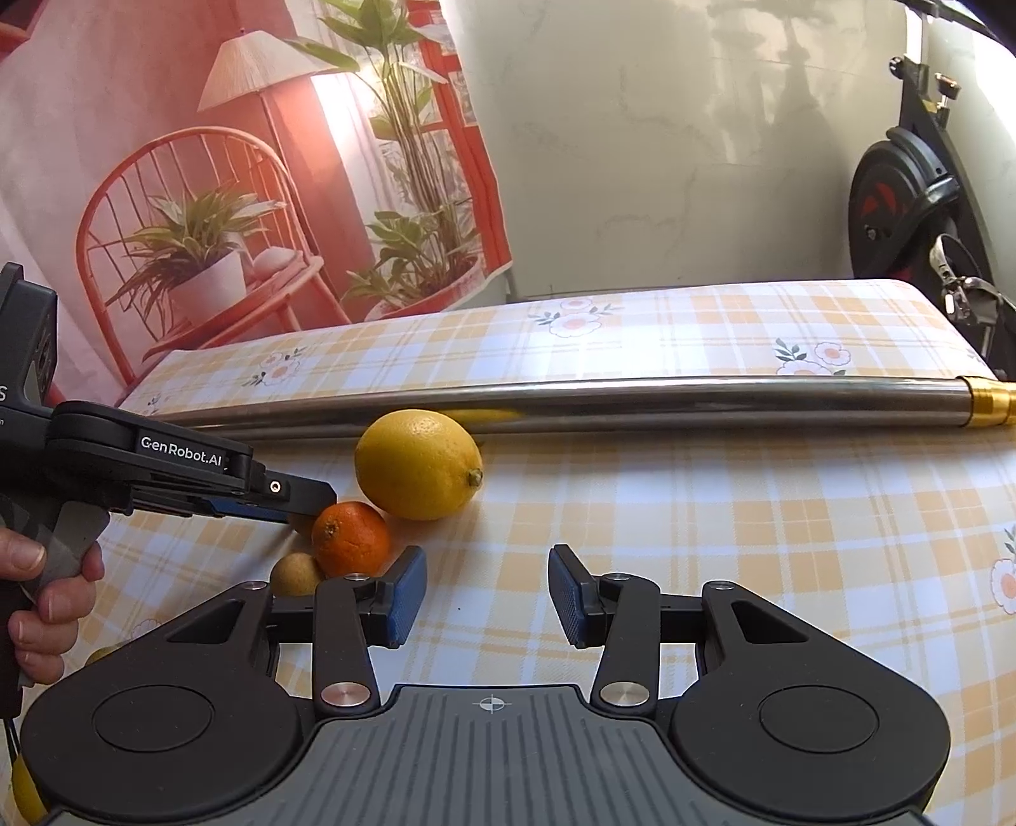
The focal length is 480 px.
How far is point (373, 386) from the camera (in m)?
0.347
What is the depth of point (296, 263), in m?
0.774
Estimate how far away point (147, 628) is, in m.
0.224
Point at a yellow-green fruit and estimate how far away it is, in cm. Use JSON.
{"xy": [298, 575], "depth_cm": 20.6}
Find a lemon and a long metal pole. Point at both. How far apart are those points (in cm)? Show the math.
Lemon: at (418, 462), depth ≈ 20.7 cm
Long metal pole: at (717, 399), depth ≈ 21.7 cm
Difference in the image plane ≈ 14.9 cm
Depth difference = 21.7 - 20.7 = 1.0 cm
Distance = √(difference in the image plane² + depth difference²) = √(14.9² + 1.0²) = 14.9 cm
